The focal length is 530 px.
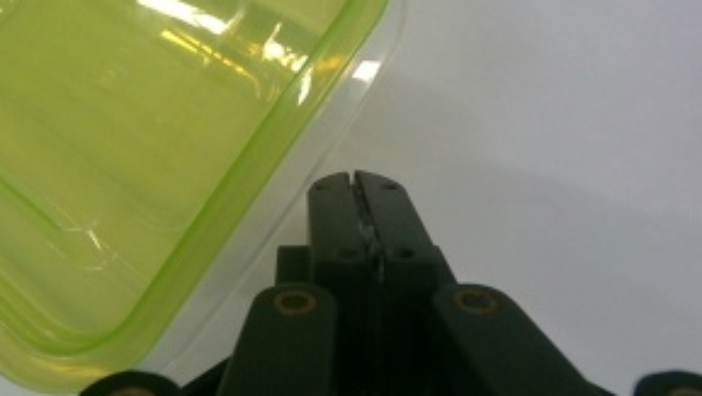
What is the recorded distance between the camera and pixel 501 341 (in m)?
0.064

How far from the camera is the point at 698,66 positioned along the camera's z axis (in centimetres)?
13.7

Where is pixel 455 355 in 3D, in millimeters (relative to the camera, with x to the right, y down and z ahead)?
(12, 19, 64)

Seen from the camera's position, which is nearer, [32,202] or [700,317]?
[700,317]

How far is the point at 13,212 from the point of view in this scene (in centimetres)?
15.4

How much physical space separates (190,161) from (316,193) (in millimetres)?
56

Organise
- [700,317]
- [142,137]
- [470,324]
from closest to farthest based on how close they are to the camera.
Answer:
[470,324]
[700,317]
[142,137]

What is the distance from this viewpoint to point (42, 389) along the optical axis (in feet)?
0.452

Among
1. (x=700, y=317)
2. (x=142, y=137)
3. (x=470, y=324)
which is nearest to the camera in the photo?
(x=470, y=324)

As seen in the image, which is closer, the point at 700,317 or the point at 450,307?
the point at 450,307

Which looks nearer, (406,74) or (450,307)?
(450,307)

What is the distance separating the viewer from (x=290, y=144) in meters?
0.138

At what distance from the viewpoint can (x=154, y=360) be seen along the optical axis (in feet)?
0.448

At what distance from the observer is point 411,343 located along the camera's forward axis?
77 mm

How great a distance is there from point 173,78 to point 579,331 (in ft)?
0.416

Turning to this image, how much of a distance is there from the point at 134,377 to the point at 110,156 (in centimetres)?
10.8

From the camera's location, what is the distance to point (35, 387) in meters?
0.138

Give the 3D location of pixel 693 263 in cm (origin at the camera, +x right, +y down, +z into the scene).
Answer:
(8.0, 1.5, 13.0)

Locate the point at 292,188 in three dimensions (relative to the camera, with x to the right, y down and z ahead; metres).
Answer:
(-0.015, -0.003, 0.137)

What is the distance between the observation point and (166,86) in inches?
5.93

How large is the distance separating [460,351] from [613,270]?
0.278 feet

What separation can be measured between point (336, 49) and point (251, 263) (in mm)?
61

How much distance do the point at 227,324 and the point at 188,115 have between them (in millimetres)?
59
